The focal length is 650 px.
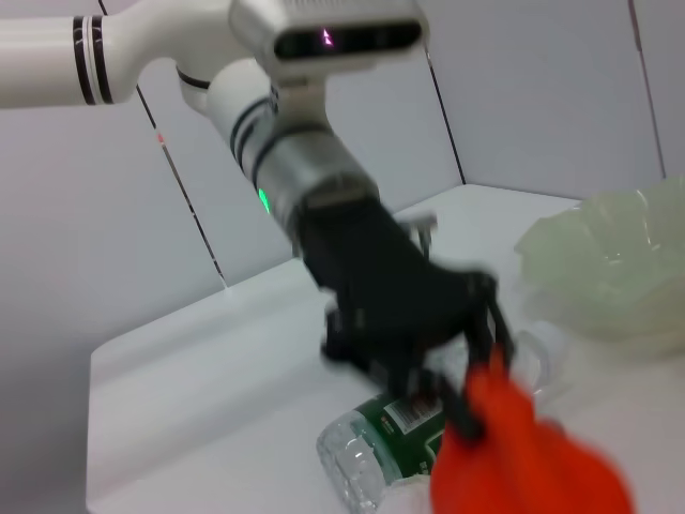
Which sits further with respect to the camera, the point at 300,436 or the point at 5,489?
the point at 5,489

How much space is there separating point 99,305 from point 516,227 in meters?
0.56

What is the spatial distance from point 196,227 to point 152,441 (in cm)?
38.4

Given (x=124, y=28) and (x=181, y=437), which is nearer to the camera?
(x=124, y=28)

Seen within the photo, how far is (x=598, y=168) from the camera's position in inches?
28.82

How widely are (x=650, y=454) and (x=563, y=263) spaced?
228 mm

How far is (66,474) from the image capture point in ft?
3.00

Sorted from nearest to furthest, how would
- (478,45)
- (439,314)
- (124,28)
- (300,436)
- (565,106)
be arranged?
(439,314), (124,28), (300,436), (565,106), (478,45)

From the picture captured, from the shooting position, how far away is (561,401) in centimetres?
44.1

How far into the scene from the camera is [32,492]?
2.962 ft

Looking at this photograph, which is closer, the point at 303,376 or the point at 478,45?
the point at 303,376

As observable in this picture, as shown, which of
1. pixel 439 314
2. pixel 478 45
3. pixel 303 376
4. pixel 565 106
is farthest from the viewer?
pixel 478 45

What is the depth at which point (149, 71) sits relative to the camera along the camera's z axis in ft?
2.74

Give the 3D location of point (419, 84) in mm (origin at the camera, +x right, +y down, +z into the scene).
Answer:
(103, -261, 972)

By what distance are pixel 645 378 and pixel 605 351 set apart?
47mm

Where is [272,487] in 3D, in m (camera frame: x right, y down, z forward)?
(-0.055, 0.161, 0.459)

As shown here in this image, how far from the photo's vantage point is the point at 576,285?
0.54 metres

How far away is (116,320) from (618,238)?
646 mm

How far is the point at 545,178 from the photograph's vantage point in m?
0.83

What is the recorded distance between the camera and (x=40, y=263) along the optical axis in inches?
33.14

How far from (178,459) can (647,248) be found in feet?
1.47

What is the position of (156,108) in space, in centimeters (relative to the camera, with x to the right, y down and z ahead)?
(-25.2, -19.6, 85.0)

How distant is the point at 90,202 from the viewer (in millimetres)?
847
